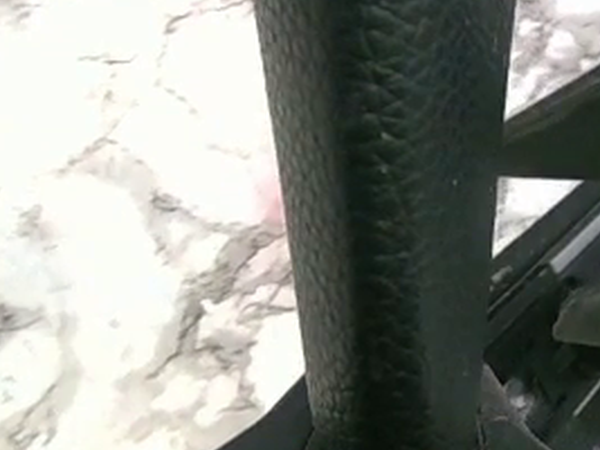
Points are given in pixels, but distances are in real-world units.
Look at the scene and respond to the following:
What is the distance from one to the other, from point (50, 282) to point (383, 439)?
32.1cm

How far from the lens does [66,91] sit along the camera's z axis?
16.05 inches

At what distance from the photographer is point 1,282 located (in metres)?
0.370

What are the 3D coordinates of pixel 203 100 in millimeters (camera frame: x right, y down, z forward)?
(-46, -60, 447)

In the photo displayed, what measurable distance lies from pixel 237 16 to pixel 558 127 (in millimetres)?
272

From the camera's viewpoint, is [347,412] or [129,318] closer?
[347,412]

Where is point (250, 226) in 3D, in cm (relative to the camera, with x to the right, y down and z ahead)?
(-2.3, 0.1, 44.3)

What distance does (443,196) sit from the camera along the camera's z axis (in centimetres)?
6.8

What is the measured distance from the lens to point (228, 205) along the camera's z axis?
439 millimetres

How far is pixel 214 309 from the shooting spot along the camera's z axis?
420 millimetres

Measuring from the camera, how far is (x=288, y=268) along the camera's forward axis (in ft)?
1.472

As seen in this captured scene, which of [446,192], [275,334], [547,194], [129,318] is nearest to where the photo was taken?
[446,192]

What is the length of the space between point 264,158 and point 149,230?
77 mm

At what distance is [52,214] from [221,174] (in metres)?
0.086

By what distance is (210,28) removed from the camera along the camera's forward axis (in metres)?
0.461

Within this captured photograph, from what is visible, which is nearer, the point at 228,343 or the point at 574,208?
the point at 228,343

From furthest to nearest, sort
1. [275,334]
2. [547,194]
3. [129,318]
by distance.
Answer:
[547,194] > [275,334] > [129,318]

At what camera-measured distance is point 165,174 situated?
0.425 metres

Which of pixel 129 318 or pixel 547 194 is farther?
pixel 547 194

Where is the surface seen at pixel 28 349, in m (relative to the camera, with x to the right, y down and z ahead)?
(-0.107, 0.050, 0.369)

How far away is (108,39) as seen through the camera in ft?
1.401

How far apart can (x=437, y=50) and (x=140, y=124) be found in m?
0.372
